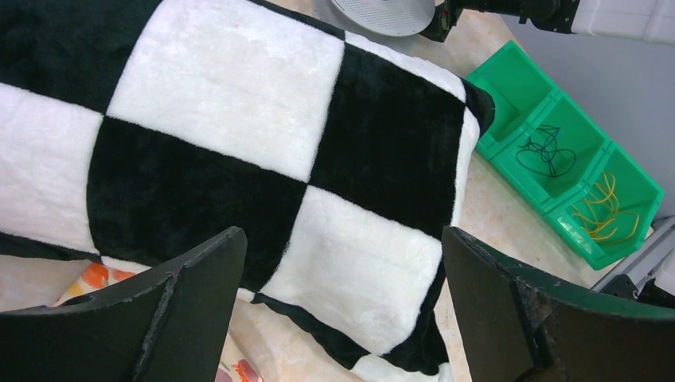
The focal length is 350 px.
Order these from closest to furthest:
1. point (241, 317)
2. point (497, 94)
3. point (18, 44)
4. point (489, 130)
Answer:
point (18, 44)
point (241, 317)
point (489, 130)
point (497, 94)

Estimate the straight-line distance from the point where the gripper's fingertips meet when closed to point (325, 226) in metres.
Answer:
0.14

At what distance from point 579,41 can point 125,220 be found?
2.751 ft

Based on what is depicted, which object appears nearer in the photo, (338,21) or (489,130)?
(338,21)

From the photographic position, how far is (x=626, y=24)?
38.0 centimetres

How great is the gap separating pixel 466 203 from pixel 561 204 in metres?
0.14

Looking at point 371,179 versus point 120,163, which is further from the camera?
point 371,179

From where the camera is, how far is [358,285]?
304 millimetres

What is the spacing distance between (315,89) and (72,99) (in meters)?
0.18

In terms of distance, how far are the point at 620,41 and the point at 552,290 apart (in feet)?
2.58

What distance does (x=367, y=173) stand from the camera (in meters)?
0.30

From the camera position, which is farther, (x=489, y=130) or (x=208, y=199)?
(x=489, y=130)

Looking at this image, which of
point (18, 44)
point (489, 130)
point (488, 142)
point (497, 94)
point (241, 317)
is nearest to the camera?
point (18, 44)

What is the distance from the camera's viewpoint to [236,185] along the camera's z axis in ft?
0.88

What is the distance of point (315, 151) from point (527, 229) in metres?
0.44

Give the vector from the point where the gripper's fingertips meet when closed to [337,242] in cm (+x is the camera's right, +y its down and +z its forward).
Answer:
(-0.5, 2.4, 14.1)

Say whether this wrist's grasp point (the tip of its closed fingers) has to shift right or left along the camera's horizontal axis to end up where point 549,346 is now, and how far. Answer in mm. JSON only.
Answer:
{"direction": "right", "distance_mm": 43}

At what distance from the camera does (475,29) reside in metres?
0.70

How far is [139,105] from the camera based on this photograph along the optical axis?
247 mm

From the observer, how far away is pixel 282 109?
0.28m

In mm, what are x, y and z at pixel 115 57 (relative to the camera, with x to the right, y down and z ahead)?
(-166, -97, 248)

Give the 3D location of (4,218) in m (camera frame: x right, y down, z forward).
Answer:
(-0.268, 0.022, 0.269)

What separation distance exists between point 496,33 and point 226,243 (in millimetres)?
773

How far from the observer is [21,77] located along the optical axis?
23.1 cm

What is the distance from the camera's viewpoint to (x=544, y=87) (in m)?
0.59

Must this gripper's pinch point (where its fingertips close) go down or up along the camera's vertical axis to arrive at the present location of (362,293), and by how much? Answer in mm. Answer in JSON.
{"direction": "down", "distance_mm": 72}

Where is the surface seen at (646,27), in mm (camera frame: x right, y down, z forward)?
(328, -177, 368)
